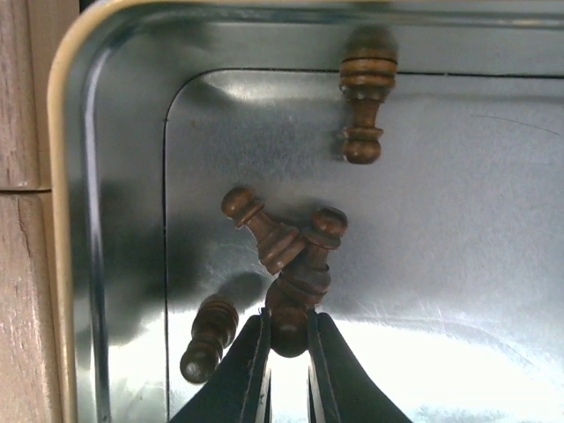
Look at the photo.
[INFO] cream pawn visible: False.
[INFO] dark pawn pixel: (308,269)
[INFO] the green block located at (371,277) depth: Green block not found.
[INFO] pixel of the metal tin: (62,175)
